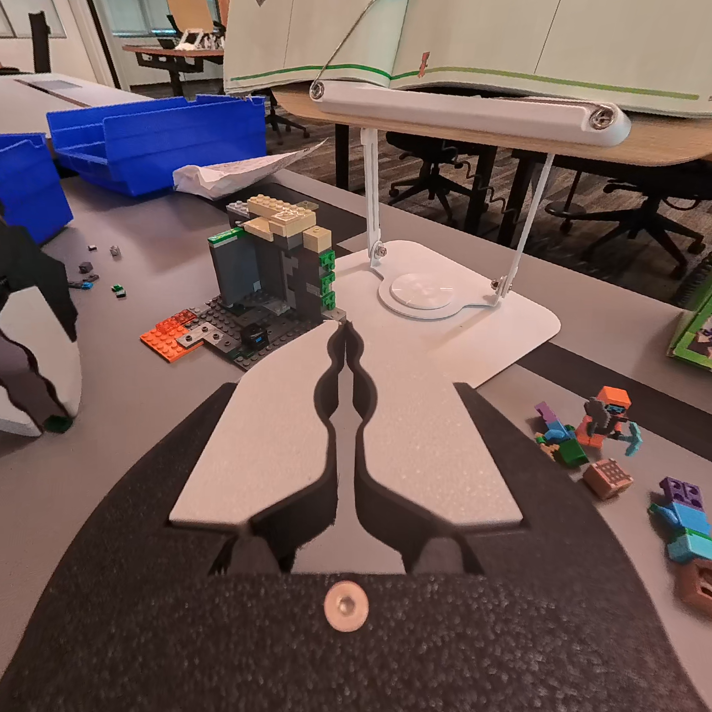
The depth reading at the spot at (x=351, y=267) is 0.411 m.
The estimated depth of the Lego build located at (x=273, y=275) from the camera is 0.338 m.
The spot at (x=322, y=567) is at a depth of 0.189 m.
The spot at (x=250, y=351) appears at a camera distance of 0.302 m.
